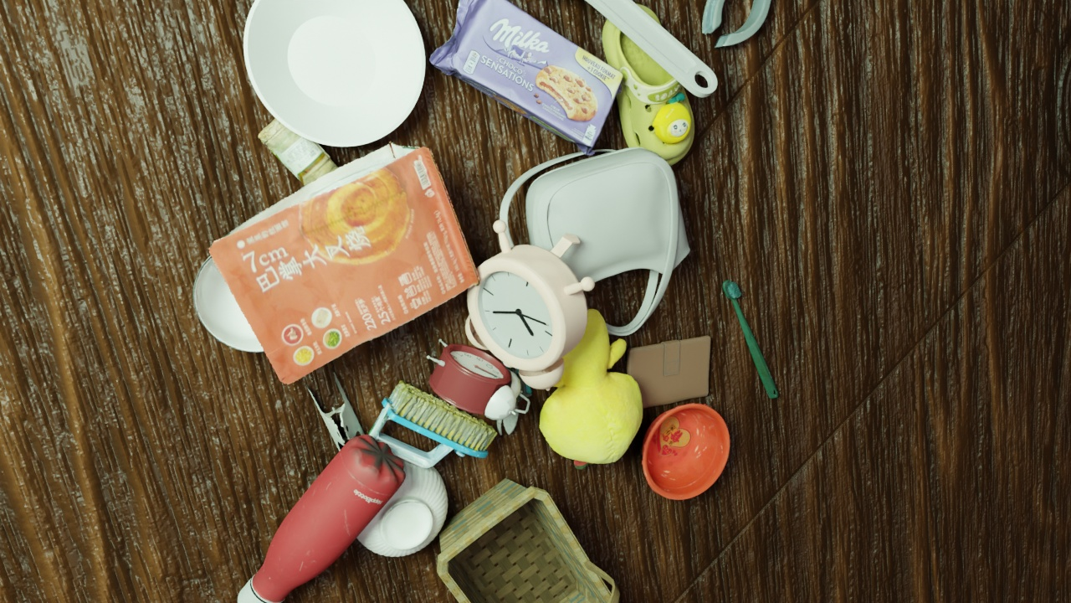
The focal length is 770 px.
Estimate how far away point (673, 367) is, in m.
0.993
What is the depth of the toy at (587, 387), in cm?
91.8
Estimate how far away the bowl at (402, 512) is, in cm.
87.4
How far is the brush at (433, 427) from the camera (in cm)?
87.5
